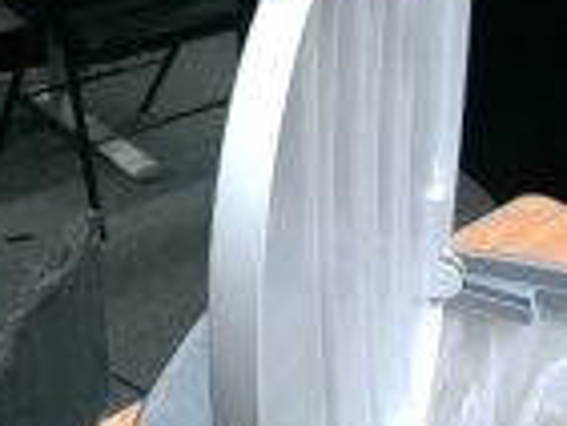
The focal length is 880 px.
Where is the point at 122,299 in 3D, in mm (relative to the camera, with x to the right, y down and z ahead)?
(-306, 167, 1677)

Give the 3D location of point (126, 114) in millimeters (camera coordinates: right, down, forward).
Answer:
(-403, -251, 2310)

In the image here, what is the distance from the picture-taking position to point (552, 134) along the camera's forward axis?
1.296 meters

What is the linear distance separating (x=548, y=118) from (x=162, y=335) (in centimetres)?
77.4

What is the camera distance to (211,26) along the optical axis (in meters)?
1.910

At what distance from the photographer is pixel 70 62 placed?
178.0cm

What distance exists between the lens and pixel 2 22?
2136 millimetres

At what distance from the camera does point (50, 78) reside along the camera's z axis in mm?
2326

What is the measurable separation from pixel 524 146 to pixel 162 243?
2.651 ft

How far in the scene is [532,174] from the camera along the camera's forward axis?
53.26 inches

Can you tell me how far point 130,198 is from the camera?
1.978 m

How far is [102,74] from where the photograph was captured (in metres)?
2.437

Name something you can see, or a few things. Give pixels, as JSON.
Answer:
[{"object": "lid", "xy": [335, 275]}]
